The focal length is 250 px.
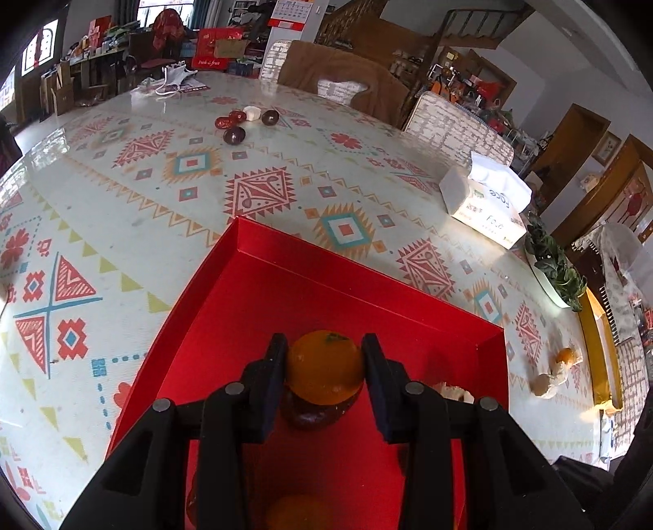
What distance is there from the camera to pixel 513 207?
0.308 meters

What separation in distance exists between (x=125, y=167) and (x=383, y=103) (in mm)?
723

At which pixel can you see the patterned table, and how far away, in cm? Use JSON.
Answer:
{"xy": [163, 228], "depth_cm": 17.4}

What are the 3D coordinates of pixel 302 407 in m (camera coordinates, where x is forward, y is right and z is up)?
(0.111, -0.012, -0.066)

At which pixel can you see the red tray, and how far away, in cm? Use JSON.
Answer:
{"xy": [241, 245], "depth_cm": 17.4}

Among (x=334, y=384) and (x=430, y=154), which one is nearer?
(x=334, y=384)

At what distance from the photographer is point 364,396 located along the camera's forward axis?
14.7cm

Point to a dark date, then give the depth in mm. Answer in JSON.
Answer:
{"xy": [313, 413], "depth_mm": 111}

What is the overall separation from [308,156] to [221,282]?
0.701 feet

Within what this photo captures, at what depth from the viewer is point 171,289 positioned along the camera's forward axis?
0.150 meters

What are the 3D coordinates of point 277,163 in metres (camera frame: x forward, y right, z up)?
(0.267, -0.056, 0.130)

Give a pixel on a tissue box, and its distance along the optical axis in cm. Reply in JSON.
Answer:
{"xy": [487, 203], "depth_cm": 28.6}

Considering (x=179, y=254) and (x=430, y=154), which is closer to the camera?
(x=179, y=254)

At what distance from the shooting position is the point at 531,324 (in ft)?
0.841

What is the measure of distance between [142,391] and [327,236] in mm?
186

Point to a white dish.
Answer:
(553, 264)

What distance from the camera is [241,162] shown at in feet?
0.824

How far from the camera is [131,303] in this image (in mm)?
133

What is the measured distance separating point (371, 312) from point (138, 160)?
0.301 metres

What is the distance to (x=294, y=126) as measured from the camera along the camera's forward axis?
0.345 metres

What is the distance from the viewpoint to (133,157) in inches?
8.25

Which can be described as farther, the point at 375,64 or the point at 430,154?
the point at 375,64
